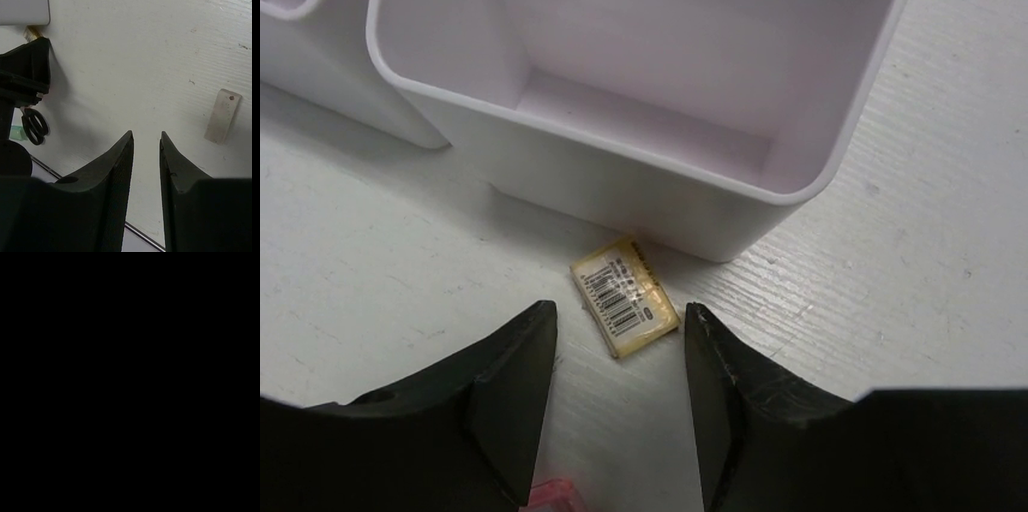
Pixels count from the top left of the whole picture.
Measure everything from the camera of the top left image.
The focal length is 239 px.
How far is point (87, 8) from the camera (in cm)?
29.1
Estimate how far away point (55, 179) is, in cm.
43.6
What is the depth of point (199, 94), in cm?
24.7
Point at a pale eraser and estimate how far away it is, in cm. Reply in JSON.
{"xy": [223, 115], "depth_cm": 23.0}
